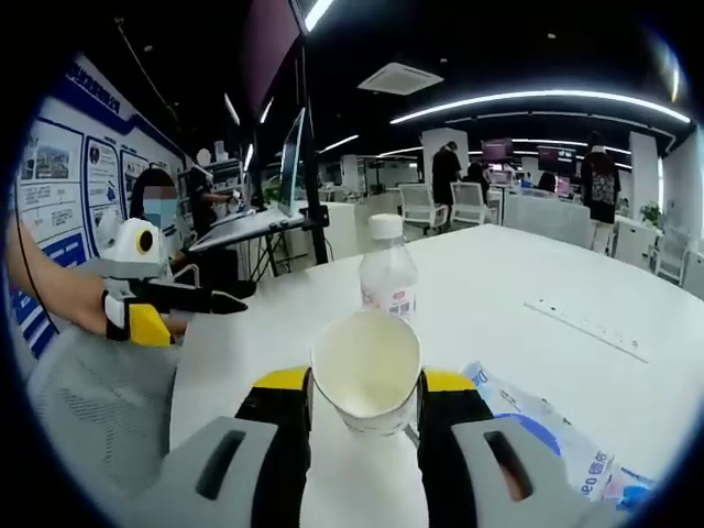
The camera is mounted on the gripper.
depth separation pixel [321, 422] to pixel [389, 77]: 212cm
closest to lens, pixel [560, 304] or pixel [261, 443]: pixel [261, 443]
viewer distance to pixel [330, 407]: 21cm
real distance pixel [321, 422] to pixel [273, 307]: 28cm
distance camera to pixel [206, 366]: 26cm
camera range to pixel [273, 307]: 43cm
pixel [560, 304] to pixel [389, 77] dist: 329cm
